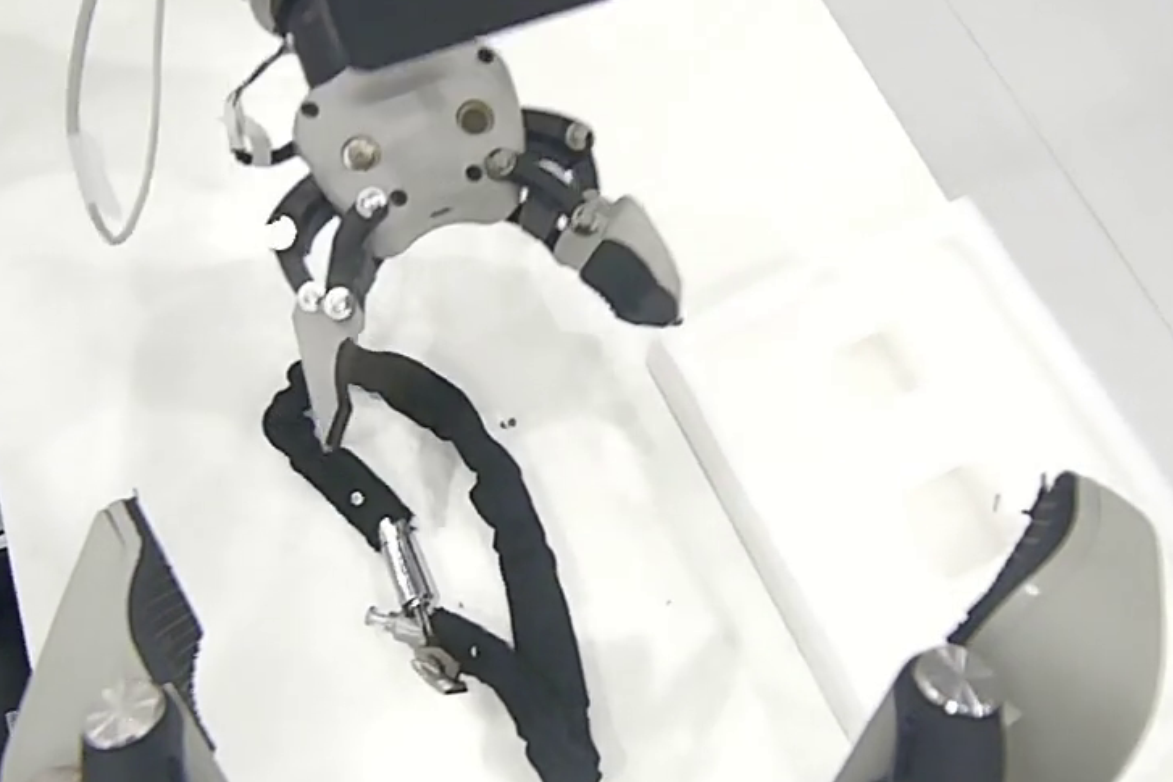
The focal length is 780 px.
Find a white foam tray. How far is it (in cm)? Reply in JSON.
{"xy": [881, 408], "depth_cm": 41.6}
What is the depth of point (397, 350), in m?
0.46
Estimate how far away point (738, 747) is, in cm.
39.9
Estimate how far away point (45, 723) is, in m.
0.09
